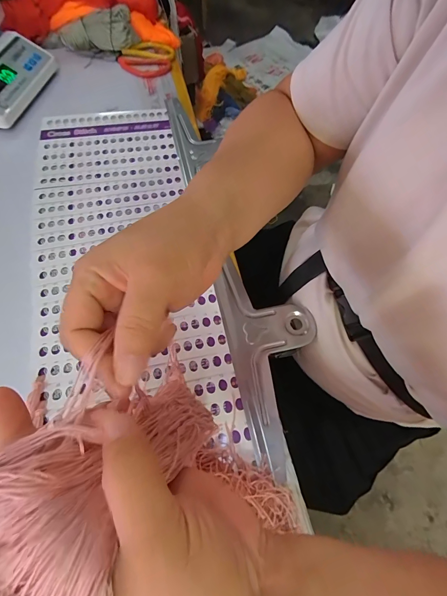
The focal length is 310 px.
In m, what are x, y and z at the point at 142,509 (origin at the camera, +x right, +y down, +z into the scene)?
(-0.031, 0.080, 0.121)

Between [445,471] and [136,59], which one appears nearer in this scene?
[136,59]

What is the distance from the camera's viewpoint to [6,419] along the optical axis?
5.52 inches

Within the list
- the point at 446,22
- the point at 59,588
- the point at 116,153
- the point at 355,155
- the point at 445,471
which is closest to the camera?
the point at 59,588

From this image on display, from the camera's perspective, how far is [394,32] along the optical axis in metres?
0.200

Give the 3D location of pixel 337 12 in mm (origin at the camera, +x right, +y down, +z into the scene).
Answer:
(643, -1628, 1676)

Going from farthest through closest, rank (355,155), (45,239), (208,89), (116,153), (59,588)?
(208,89)
(116,153)
(45,239)
(355,155)
(59,588)

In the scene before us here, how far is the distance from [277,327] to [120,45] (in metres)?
0.618

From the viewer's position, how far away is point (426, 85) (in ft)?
0.614

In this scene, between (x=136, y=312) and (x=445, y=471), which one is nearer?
(x=136, y=312)

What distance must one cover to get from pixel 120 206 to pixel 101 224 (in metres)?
0.039

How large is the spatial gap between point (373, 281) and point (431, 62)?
0.152 meters

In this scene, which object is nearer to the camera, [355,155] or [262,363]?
[355,155]

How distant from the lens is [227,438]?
1.067 feet

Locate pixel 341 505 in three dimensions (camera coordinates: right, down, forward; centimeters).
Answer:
(15.3, 27.2, 43.5)

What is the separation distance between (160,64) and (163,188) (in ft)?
1.017

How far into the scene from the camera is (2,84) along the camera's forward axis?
464 millimetres

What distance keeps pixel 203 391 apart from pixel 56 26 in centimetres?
72.6

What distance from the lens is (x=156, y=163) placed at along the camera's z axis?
1.538 ft

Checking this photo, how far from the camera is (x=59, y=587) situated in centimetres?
11.4

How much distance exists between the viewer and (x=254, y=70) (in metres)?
1.488

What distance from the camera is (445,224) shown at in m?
0.193
